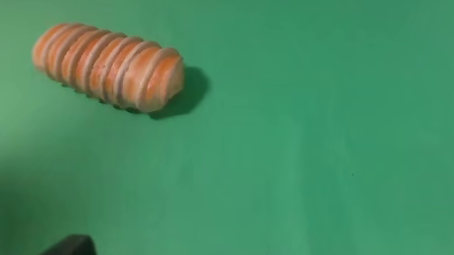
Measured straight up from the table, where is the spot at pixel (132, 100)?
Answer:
23 millimeters.
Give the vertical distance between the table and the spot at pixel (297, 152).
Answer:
0 millimeters.
